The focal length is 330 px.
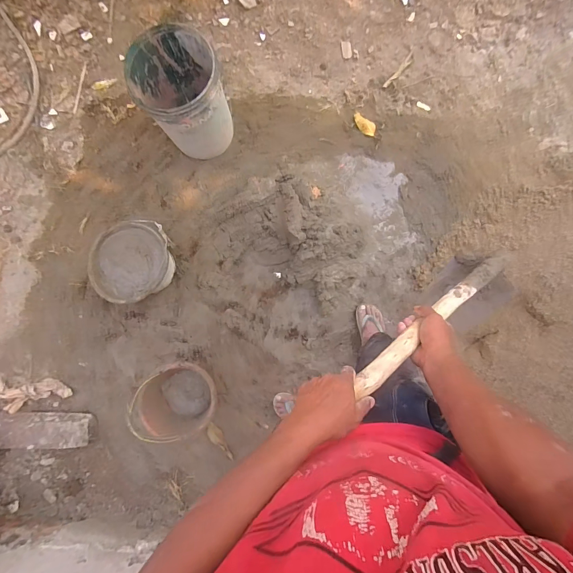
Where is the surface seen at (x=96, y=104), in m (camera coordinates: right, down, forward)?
(-0.856, -0.820, 1.475)

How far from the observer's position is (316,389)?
461 mm

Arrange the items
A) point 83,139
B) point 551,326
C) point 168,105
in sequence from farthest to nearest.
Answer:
point 83,139, point 168,105, point 551,326

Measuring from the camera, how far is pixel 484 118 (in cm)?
134.8

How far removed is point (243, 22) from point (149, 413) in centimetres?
169.6

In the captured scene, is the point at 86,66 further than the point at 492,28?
Yes

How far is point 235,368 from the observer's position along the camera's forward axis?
139.5cm

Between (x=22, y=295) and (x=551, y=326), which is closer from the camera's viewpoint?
(x=551, y=326)

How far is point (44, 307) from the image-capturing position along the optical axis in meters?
1.420

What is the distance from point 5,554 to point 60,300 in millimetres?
915

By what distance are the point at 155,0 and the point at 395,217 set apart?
4.737 feet

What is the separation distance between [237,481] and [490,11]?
1.915 meters

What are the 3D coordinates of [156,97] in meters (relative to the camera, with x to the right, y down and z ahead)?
(-0.504, -0.731, 1.267)

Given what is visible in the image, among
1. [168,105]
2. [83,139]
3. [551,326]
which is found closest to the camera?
[551,326]

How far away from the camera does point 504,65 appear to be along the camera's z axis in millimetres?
1350

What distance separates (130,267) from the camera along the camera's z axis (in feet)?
4.023

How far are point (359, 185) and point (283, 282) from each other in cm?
50.7

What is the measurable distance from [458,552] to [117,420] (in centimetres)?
146.6

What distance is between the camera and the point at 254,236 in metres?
1.340

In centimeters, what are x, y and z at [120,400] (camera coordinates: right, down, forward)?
(-68.9, 47.2, 136.0)

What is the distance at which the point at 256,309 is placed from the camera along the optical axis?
1.397 meters

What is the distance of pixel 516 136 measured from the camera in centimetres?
134.6
